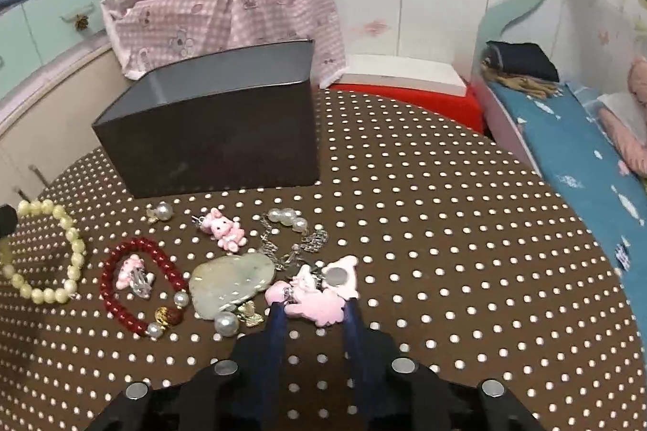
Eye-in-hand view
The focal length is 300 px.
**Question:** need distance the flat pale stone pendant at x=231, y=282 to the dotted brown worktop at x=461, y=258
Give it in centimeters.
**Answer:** approx. 11.6 centimetres

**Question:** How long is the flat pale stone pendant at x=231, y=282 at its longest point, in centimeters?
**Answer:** approx. 4.3 centimetres

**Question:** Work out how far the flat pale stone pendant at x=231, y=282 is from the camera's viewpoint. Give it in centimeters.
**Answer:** approx. 13.4 centimetres

